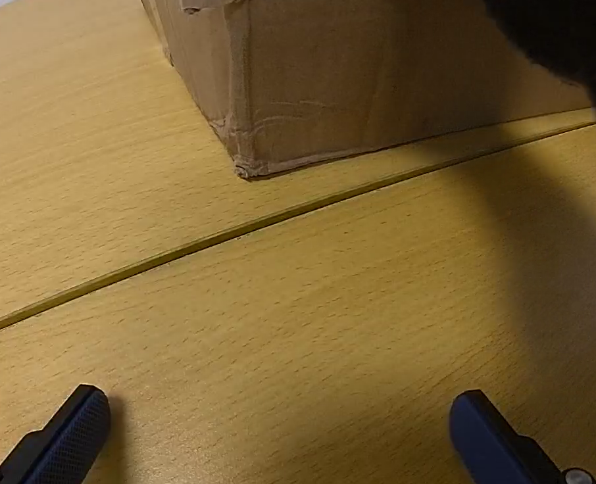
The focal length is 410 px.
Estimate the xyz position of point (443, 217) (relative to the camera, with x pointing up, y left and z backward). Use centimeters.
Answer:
(1.1, -6.2, -16.5)

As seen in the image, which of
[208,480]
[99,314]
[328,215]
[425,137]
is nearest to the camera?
[208,480]

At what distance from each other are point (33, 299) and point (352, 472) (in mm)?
125

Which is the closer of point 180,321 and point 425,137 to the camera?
point 180,321

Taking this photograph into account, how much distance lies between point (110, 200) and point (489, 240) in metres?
0.160

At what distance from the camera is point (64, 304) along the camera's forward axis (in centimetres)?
12.5

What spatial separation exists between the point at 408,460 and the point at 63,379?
10.9cm

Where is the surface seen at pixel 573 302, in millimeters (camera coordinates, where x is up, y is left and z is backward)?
(-23, -117, -141)

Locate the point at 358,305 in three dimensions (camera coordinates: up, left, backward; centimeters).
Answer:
(-2.1, -2.1, -13.6)

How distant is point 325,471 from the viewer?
0.323ft

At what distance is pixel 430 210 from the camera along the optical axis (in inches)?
6.58

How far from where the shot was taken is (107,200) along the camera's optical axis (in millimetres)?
155

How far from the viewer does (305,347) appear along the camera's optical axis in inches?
4.91

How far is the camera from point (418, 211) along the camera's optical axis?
16.6 centimetres

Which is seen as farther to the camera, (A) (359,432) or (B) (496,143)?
(B) (496,143)

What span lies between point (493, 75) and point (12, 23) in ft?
1.860

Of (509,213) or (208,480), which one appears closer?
(208,480)

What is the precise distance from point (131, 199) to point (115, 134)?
0.173 feet

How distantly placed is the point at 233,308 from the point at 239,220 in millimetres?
37

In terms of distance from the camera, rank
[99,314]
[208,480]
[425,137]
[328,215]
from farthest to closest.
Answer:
[425,137], [328,215], [99,314], [208,480]

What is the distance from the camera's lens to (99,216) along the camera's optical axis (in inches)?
5.90

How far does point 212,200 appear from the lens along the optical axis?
0.158m

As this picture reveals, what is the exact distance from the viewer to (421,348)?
12.6 centimetres
